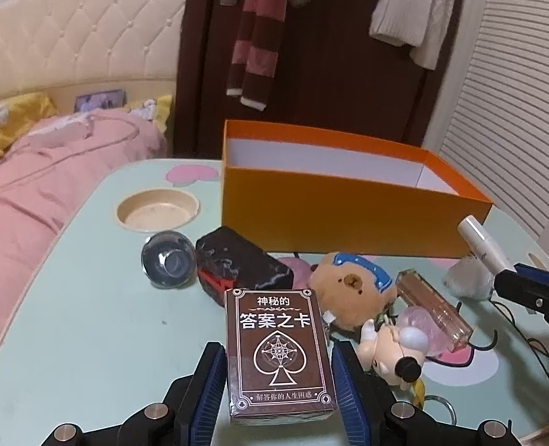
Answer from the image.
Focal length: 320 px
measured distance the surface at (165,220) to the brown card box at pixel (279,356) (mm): 197
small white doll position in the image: (388,350)
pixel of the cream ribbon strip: Can't see any cream ribbon strip.
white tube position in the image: (481,239)
